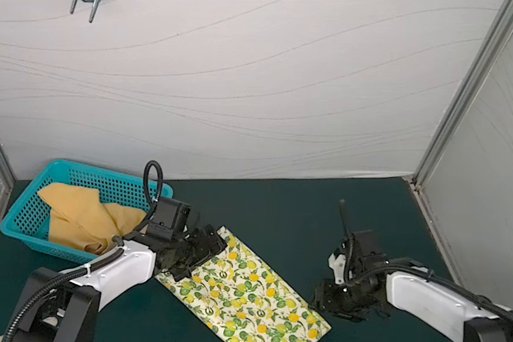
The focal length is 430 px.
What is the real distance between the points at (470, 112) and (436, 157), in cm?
15.2
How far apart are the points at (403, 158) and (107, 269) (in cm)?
98.6
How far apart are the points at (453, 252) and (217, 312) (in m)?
0.68
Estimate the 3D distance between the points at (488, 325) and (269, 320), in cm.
51.2
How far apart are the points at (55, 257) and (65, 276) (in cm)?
53.7
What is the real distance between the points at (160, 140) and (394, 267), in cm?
70.6
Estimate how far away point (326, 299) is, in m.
0.84
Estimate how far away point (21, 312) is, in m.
0.48
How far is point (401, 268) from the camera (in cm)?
65.3
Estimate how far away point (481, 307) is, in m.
0.53
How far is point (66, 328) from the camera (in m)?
0.51
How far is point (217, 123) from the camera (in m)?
1.13
